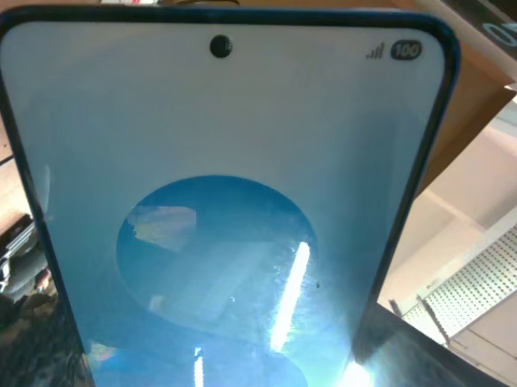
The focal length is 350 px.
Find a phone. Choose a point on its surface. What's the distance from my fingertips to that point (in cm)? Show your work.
Where the fingertips would meet: pixel (218, 317), depth: about 9.5 cm
Phone: pixel (220, 129), depth: about 7.2 cm
Ahead = object depth - fingertip depth = 7.2 - 9.5 = -2.3 cm
Right of the fingertips: about 0.1 cm
Down from the fingertips: about -4.7 cm
Total distance = sqrt(ahead^2 + right^2 + down^2) = sqrt((-2.3)^2 + 0.1^2 + (-4.7)^2) = 5.2 cm
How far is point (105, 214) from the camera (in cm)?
8.1
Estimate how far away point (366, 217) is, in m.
0.081
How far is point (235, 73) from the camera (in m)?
0.066
